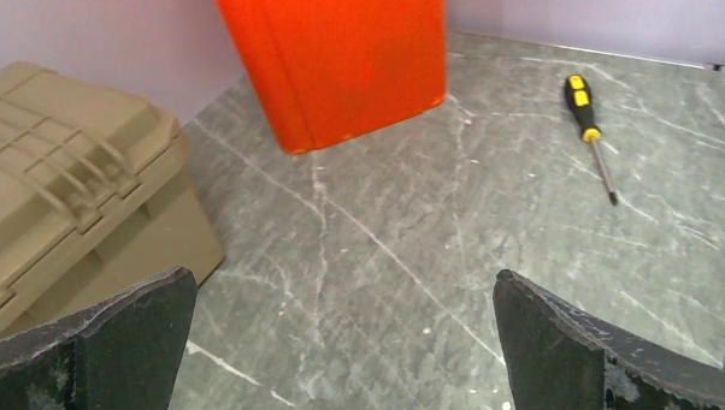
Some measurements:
| the point at (x=425, y=381) depth (from camera) | 43.6 cm |
| more distant: the point at (x=524, y=339) or the point at (x=699, y=59) | the point at (x=699, y=59) |
| camera range to the point at (x=16, y=350) | 8.5 cm |
| the point at (x=420, y=122) range from camera | 67.6 cm |
